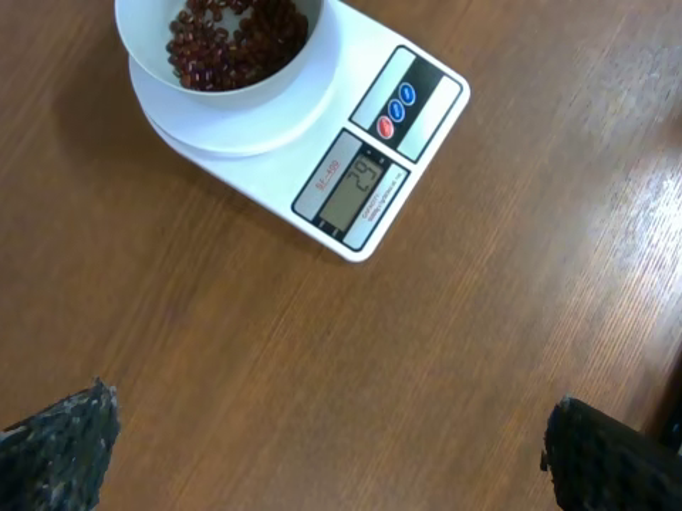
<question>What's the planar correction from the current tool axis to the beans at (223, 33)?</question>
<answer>The offset is 0.075 meters left and 0.071 meters up.</answer>
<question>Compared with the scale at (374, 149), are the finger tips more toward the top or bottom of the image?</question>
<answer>The finger tips are closer to the bottom edge than the scale at (374, 149).</answer>
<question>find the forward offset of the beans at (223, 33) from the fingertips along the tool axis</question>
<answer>The beans at (223, 33) are 0.263 meters ahead.</answer>
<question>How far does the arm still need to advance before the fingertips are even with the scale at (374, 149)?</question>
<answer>0.245 meters.</answer>
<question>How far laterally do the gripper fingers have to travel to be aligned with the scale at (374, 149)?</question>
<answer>0.024 meters right.</answer>
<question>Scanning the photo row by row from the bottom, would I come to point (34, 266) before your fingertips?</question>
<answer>No.</answer>
